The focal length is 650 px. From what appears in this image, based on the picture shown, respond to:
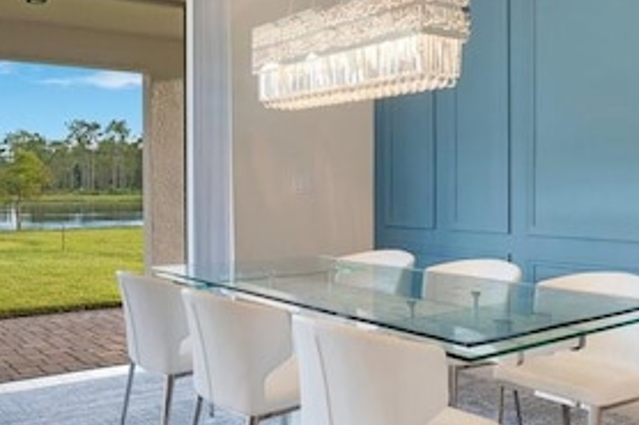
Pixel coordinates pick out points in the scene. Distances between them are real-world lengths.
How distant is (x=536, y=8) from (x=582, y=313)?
2.43m

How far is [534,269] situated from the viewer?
4097 millimetres

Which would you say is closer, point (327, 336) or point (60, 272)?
point (327, 336)

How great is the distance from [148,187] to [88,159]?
75 cm

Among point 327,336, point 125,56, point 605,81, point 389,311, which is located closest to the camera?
point 327,336

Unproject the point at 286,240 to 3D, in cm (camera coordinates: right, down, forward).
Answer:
(-25, 19, 461)

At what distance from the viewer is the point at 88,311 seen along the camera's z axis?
6.21 m

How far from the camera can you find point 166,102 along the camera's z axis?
22.4 ft

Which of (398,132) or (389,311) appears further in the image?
(398,132)

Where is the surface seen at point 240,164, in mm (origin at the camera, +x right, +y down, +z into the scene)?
(-547, -334, 4341)

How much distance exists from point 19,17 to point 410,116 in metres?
3.63

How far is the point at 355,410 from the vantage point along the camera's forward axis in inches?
69.6

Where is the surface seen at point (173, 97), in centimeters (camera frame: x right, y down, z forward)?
(-159, -125, 685)

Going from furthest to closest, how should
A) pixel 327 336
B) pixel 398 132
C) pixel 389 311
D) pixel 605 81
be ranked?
pixel 398 132 > pixel 605 81 > pixel 389 311 > pixel 327 336

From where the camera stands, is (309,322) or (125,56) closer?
(309,322)

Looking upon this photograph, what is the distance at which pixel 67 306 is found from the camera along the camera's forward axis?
619 centimetres

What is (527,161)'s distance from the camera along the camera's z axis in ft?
13.5

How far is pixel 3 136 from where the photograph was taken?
6.41 m

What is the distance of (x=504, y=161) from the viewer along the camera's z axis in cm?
424

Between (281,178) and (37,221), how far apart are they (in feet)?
11.8

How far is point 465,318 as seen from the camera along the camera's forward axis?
217 cm

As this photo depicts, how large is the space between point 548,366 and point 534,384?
136 mm

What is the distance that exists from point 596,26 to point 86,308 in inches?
198
